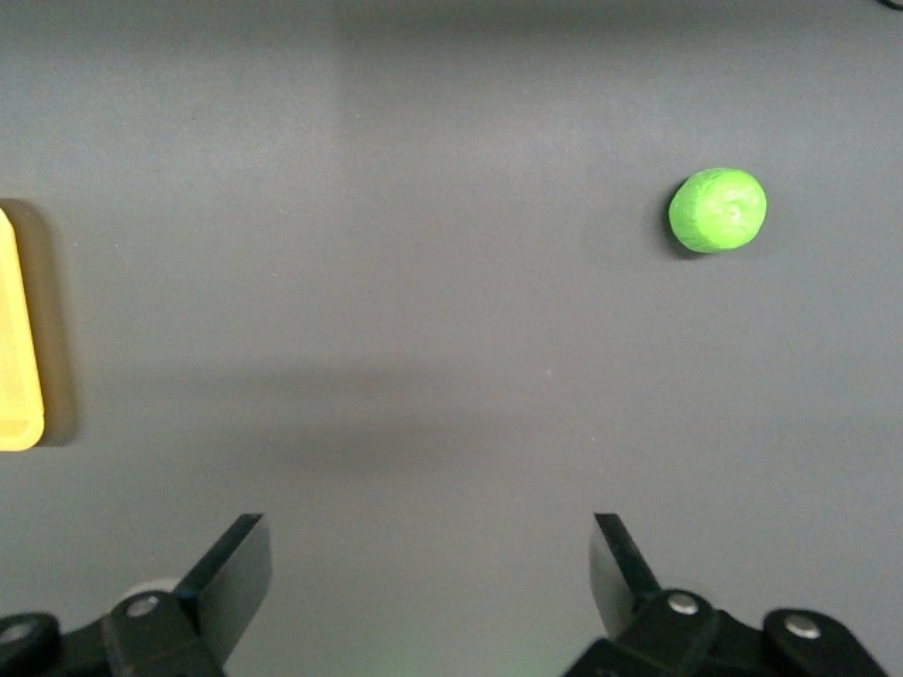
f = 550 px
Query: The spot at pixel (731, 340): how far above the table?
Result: 0.0 cm
